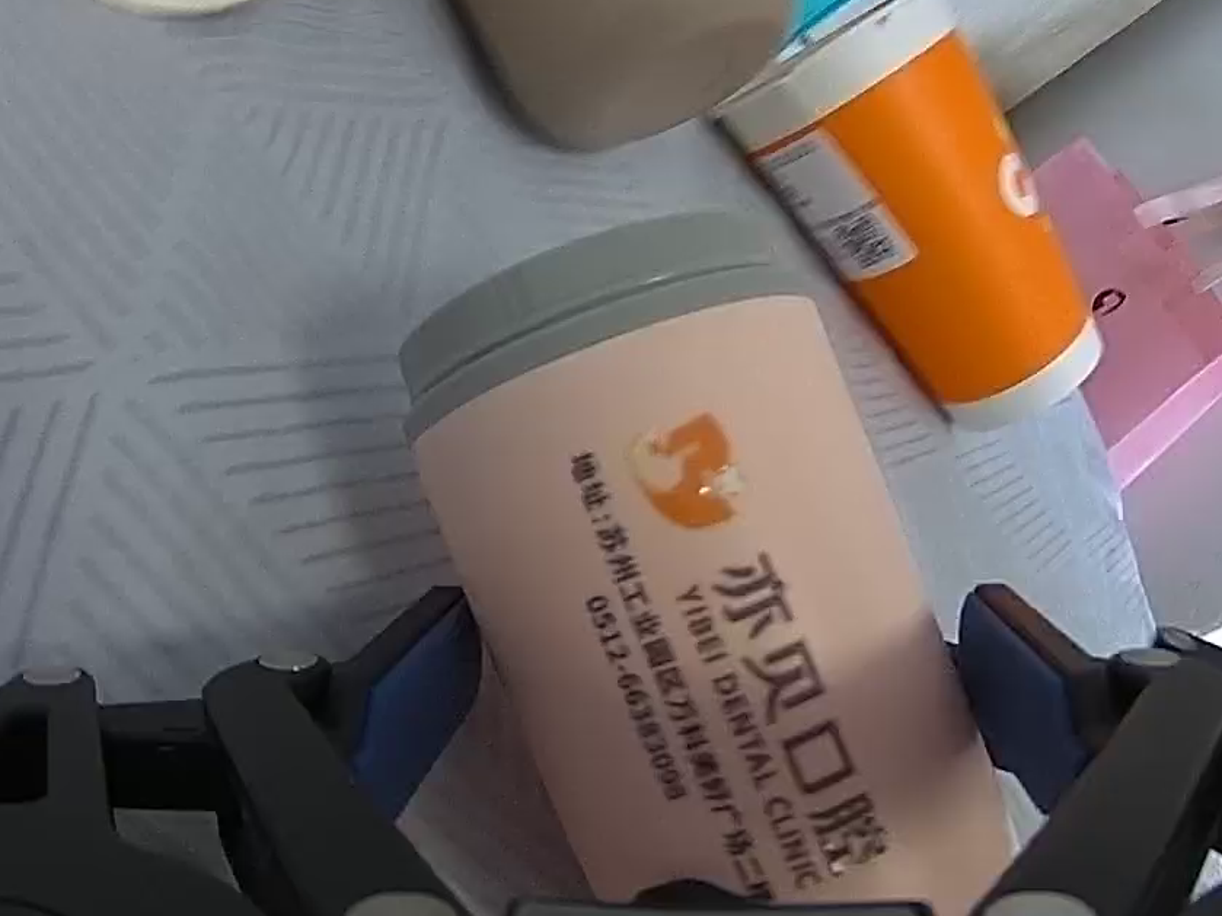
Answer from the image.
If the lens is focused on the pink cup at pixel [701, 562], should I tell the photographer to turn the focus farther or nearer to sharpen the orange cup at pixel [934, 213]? farther
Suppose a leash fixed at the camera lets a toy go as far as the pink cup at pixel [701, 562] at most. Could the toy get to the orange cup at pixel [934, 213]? no
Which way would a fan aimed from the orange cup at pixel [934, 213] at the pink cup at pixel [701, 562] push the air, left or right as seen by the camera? left
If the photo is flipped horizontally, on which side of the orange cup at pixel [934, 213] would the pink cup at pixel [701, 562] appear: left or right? right
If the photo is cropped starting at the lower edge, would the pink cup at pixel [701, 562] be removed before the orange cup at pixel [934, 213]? yes
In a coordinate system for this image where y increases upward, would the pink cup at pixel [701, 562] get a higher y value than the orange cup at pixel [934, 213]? no
